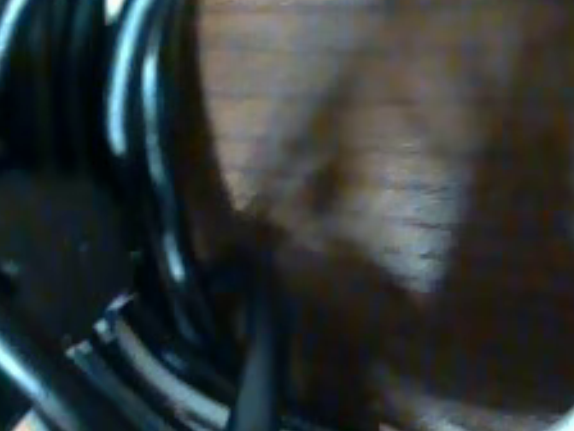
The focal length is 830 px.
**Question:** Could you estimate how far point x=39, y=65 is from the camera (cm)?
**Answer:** 10.3cm

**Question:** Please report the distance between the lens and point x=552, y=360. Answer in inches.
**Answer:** 3.9in

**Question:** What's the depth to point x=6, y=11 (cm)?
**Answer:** 9.9cm

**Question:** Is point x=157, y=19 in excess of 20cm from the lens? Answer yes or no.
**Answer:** no

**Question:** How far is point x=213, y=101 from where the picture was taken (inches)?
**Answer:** 4.2in

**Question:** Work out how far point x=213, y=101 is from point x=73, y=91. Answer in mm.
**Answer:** 18mm

